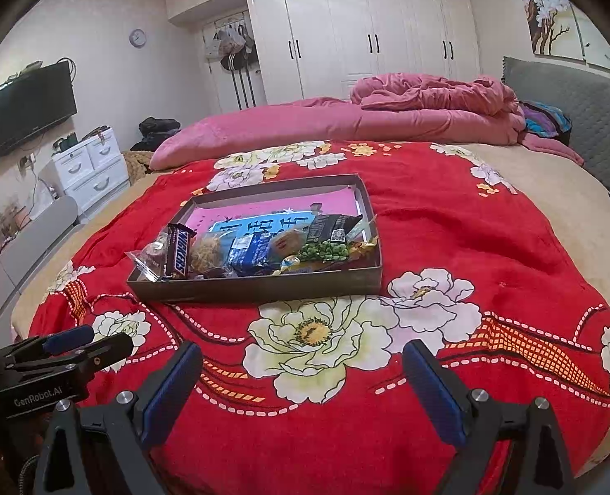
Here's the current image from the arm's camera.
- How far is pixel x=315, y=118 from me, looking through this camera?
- 0.717m
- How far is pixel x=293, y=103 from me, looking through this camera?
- 0.912m
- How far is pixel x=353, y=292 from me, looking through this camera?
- 0.235m
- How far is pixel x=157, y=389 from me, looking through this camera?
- 0.065m
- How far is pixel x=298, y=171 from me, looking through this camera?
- 0.482m
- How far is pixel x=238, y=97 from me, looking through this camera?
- 2.936m
